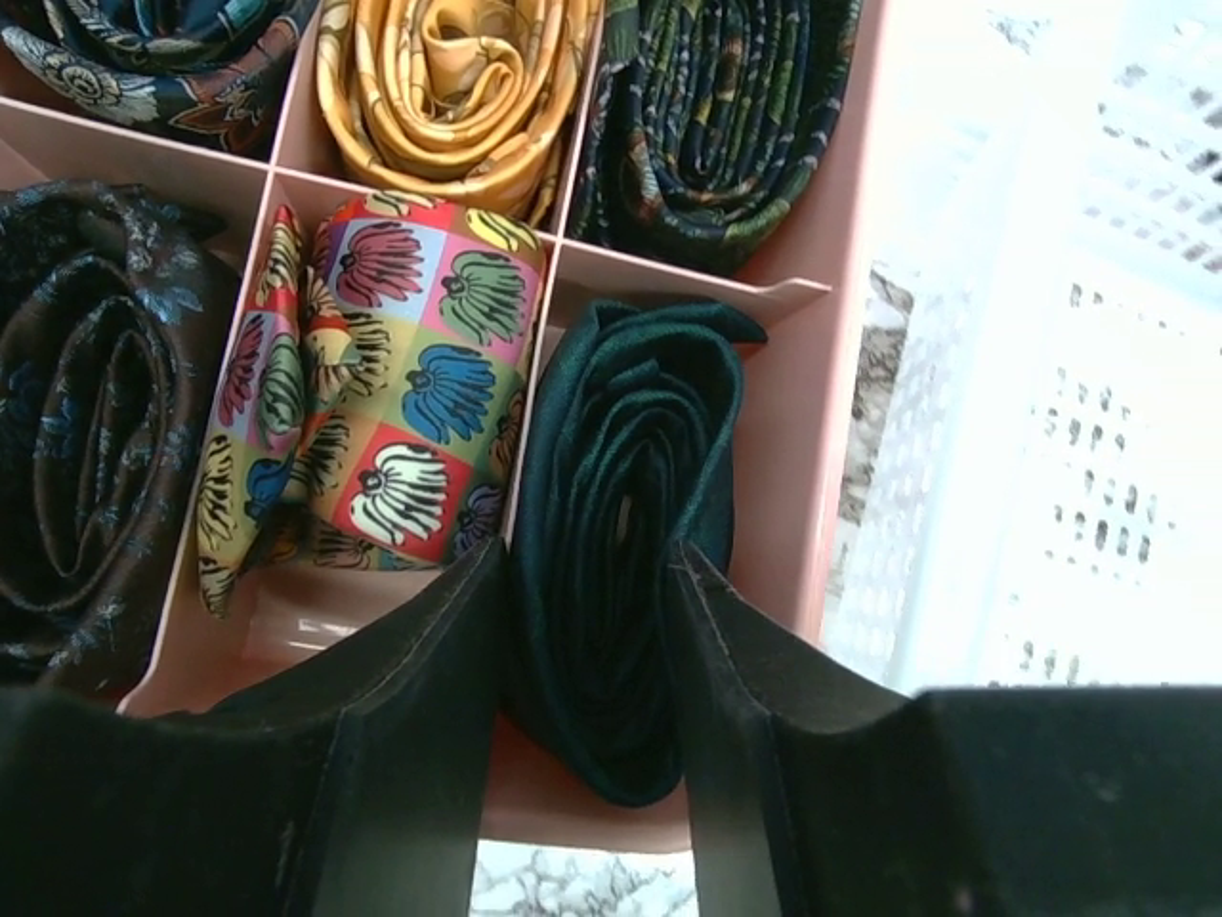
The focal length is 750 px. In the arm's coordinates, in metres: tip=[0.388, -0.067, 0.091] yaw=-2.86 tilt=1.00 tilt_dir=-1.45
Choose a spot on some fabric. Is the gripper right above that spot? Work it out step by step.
Fabric: pixel (625, 469)
Where the gripper would land: (584, 561)
Gap right in the picture ≈ 0.009 m
Gap up in the picture ≈ 0.019 m
Picture right, in the arm's axes = (cos(yaw), sin(yaw)) = (cos(-2.86), sin(-2.86)) = (-0.961, -0.278)
Picture up, in the arm's axes = (-sin(yaw), cos(yaw)) = (0.278, -0.961)
Move = gap right × picture right + gap up × picture up = 0.009 × (-0.961, -0.278) + 0.019 × (0.278, -0.961) = (-0.003, -0.021) m
New position = tip + move = (0.388, -0.067) + (-0.003, -0.021) = (0.385, -0.088) m
Distance to move = √((-0.003)² + (-0.021)²) = 0.021 m
Lined up (within 0.02 m)? 0.021 ≥ 0.02, so no
